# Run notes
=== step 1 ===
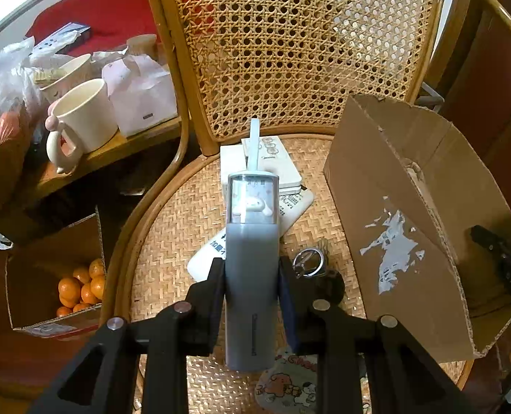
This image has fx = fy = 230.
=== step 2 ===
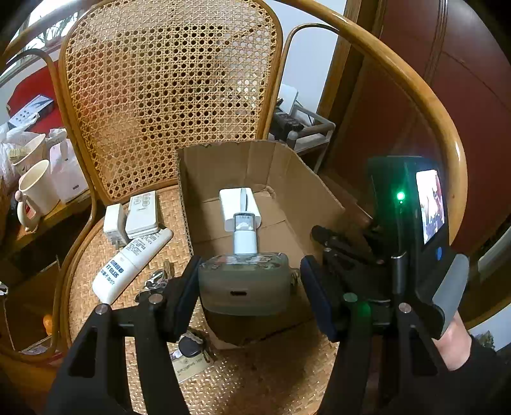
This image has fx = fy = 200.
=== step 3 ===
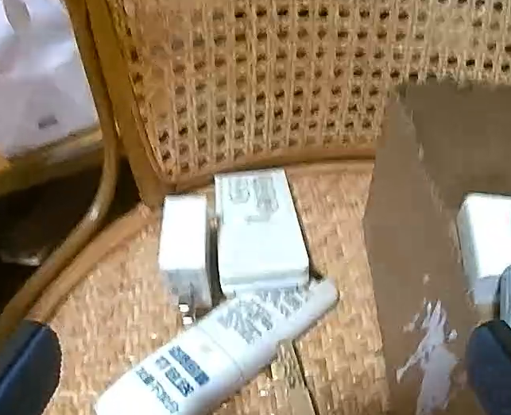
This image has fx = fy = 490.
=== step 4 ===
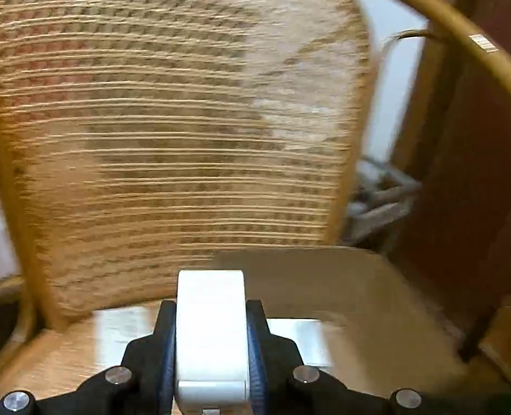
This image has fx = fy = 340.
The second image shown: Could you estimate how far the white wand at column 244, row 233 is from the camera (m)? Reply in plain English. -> I'd estimate 0.238 m.
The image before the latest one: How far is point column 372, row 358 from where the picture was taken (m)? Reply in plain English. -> It's about 0.256 m away.
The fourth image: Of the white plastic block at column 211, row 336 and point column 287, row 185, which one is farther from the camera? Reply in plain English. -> Probably point column 287, row 185.
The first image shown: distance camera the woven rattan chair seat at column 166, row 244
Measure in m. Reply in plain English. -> The camera is 0.210 m from the woven rattan chair seat at column 166, row 244.
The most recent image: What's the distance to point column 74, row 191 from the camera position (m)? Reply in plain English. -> Maybe 0.258 m.
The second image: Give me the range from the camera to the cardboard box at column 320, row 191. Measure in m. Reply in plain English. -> The depth is 0.228 m.
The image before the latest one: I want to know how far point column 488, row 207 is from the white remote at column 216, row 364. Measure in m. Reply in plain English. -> It's about 0.188 m.
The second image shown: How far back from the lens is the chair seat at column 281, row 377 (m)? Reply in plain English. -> Roughly 0.154 m.
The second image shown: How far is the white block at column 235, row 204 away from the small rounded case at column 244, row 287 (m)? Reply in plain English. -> Estimated: 0.196 m.
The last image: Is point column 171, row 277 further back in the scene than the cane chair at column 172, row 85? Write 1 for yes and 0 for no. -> 1
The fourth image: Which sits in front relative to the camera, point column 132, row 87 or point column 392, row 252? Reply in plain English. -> Point column 132, row 87 is closest.
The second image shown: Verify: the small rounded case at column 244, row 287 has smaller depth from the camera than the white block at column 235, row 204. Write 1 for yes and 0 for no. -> 1
